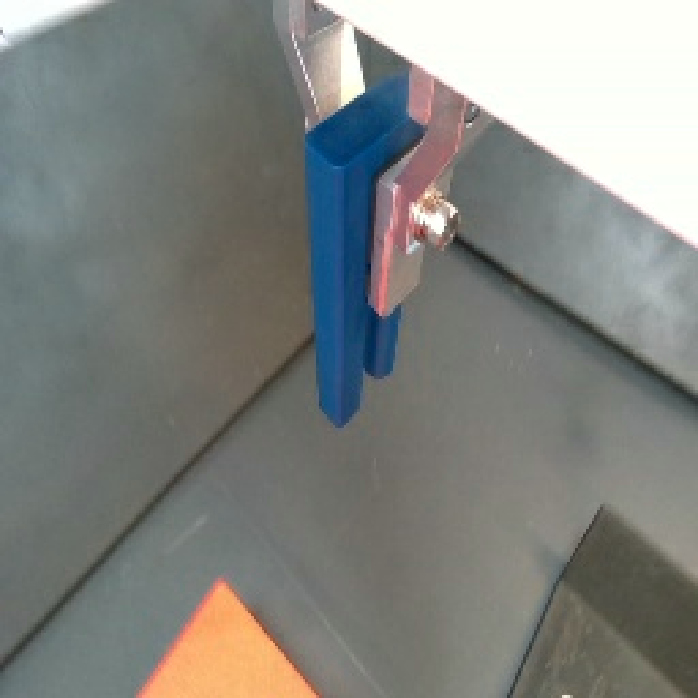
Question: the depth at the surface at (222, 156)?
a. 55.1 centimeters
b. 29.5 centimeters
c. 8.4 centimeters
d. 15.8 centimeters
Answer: b

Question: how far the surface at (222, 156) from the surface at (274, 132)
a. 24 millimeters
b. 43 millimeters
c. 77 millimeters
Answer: b

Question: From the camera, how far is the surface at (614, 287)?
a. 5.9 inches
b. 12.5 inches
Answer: b

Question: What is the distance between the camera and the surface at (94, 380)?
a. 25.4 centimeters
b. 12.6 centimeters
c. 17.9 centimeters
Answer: a

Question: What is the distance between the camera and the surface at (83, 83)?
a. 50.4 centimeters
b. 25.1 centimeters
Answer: b

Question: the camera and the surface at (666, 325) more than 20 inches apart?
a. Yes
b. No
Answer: b

